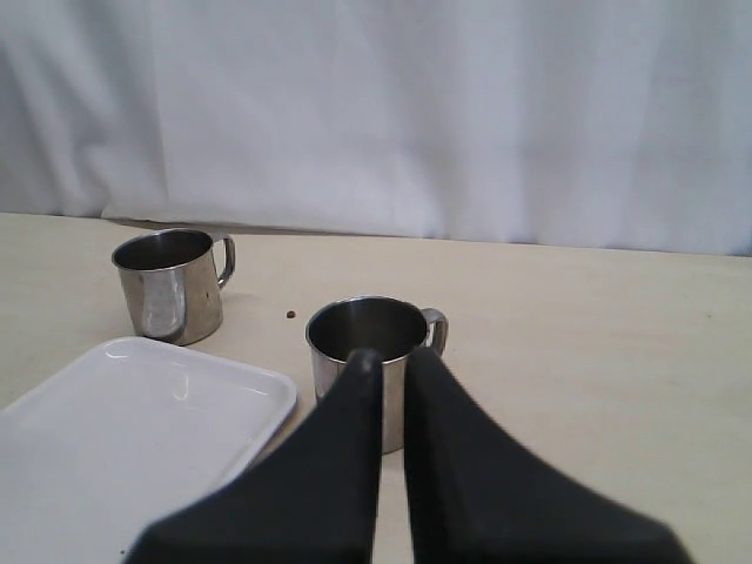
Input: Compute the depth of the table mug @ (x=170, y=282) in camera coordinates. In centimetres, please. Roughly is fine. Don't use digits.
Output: Fifty centimetres
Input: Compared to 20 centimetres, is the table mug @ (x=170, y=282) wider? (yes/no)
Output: No
